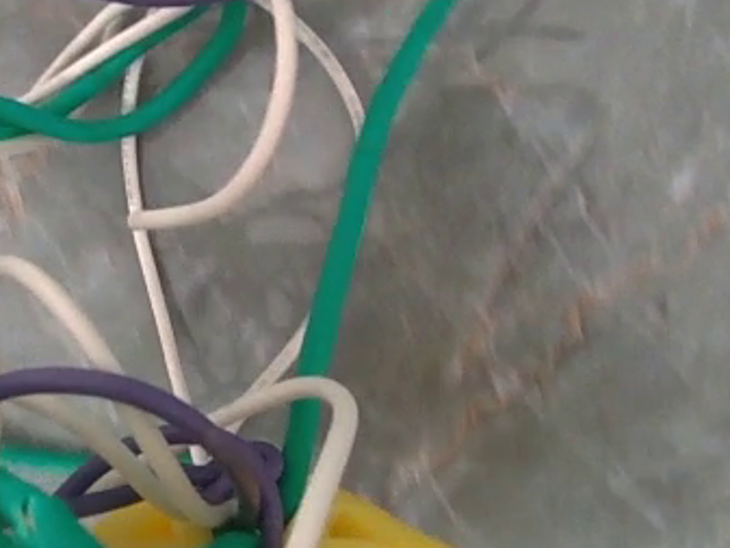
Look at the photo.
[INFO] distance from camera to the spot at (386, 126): 10.8 centimeters.
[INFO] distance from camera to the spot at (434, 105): 10.8 centimeters.
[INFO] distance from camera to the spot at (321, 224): 11.2 centimeters.
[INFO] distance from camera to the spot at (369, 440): 11.5 centimeters.
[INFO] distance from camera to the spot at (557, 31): 10.6 centimeters.
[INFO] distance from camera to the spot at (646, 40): 10.5 centimeters.
